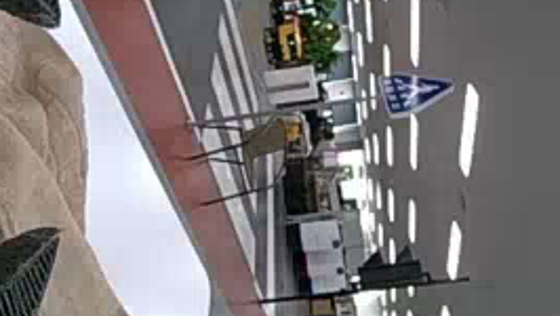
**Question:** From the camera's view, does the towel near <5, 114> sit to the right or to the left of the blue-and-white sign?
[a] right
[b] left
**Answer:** [b]

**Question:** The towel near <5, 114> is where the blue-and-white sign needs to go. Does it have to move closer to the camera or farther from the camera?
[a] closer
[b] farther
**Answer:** [a]

